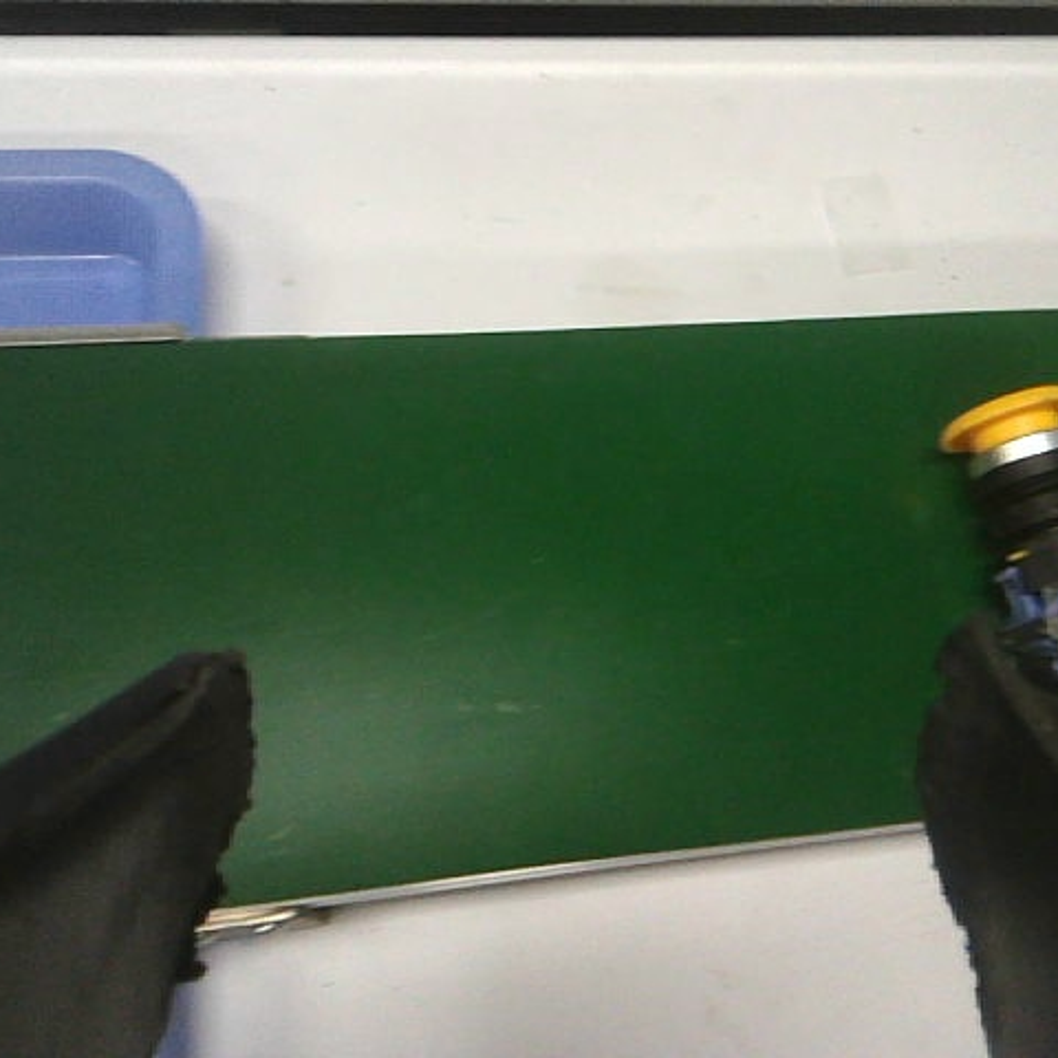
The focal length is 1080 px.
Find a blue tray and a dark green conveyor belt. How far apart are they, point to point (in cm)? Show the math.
Blue tray: pixel (9, 236), depth ~ 37.2 cm
Dark green conveyor belt: pixel (587, 594), depth ~ 29.1 cm
Gap in the image plane ~ 22.8 cm
Depth gap = 37.2 - 29.1 = 8.1 cm
Straight-line distance = sqrt(gap in the image plane**2 + depth gap**2) = sqrt(22.8**2 + 8.1**2) = 24.2 cm
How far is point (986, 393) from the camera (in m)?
0.333
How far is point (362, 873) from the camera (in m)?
0.256
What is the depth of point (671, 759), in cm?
27.7
